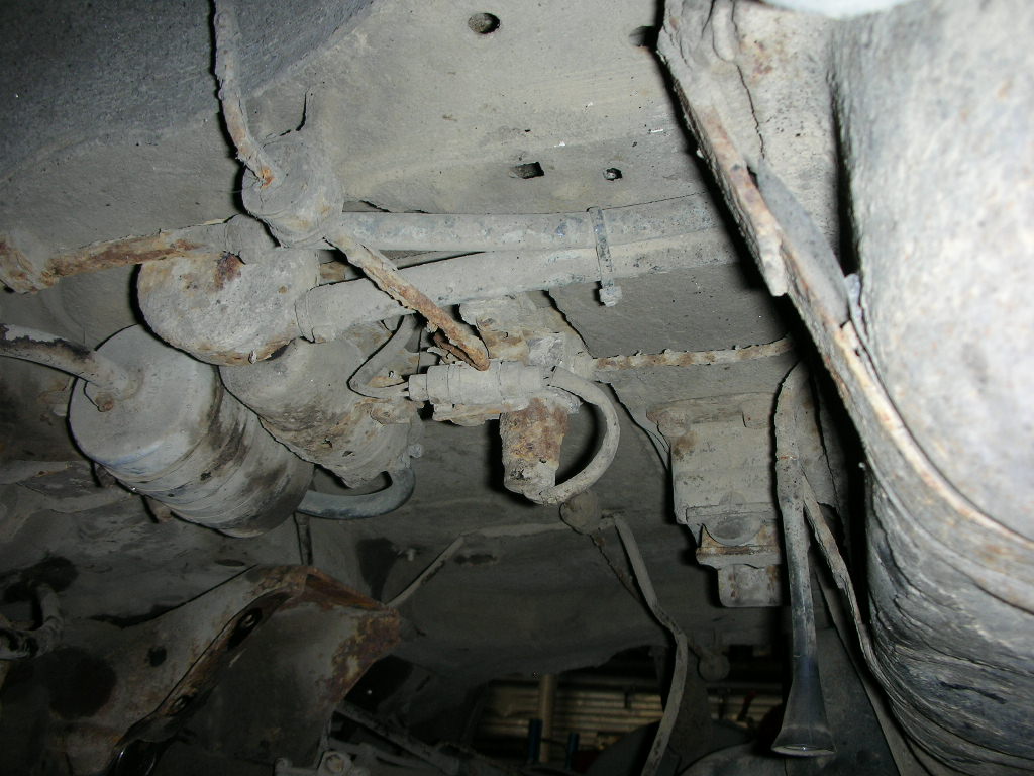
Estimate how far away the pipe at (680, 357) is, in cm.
58.0
